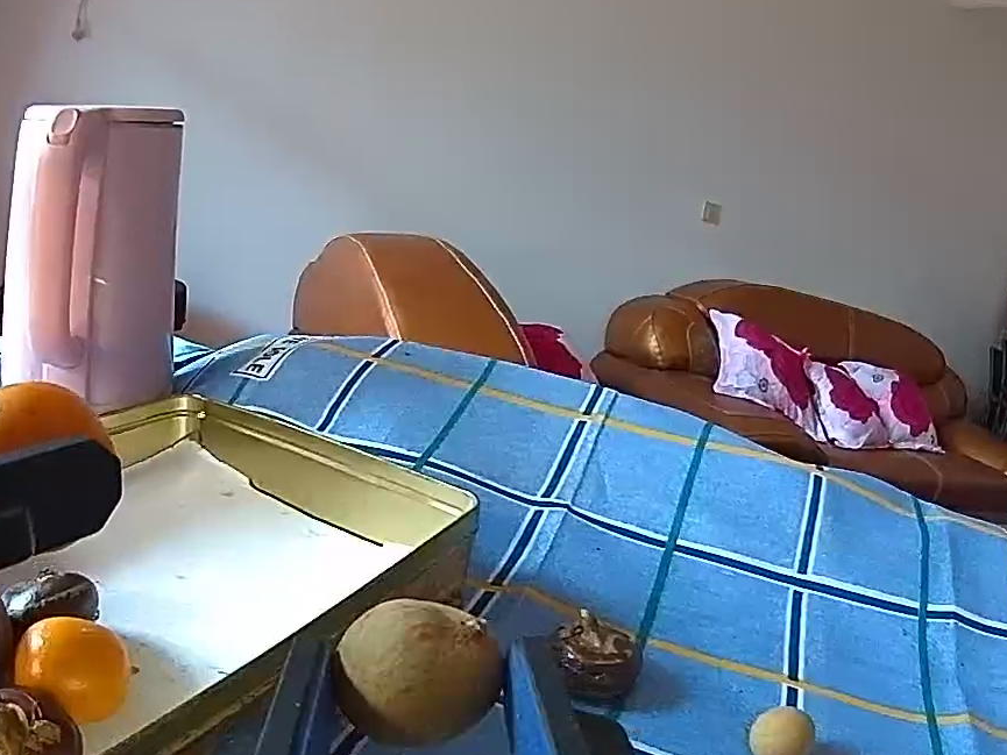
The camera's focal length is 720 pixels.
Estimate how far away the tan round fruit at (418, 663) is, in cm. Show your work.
Real size ≈ 2.5 cm
Edge pixels: (409, 748), (426, 600)
Size in pixels = √((426 - 409)² + (748 - 600)²) = 149 px
Distance = focal length × real size / size in pixels = 720 × 2.5 / 149 = 12.1 cm
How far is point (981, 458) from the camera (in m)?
2.462
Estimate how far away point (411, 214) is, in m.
2.479
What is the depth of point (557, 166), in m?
2.491
